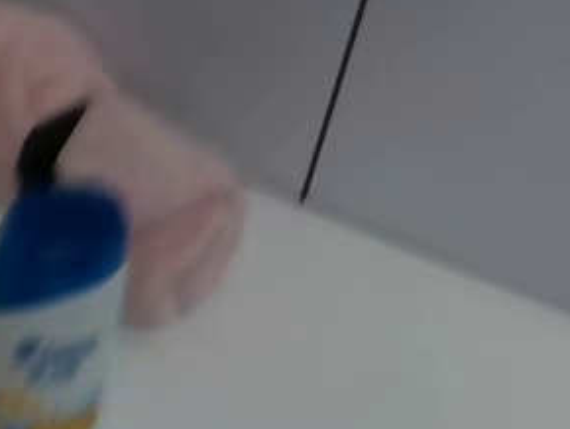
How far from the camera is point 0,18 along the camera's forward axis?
0.614m

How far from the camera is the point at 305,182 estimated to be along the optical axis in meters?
0.687

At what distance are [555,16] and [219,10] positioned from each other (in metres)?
0.170

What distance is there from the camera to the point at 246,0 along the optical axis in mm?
618

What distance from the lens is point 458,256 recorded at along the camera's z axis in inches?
27.13

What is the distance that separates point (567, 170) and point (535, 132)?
0.028m

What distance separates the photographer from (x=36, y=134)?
592 millimetres

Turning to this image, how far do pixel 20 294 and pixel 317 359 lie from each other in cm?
23.5

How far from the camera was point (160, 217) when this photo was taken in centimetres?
57.4

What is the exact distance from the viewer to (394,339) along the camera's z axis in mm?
651

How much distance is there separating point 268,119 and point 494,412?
0.201 m

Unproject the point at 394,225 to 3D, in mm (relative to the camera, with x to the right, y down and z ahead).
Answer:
(63, 6, 689)

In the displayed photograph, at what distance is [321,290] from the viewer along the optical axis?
26.16 inches

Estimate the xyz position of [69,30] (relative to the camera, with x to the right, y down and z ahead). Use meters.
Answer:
(-0.116, -0.099, 0.645)

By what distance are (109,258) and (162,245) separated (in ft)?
0.469

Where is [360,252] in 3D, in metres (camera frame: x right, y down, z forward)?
(0.044, 0.022, 0.694)

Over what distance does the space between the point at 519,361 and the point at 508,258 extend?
0.059m

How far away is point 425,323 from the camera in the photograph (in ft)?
2.182
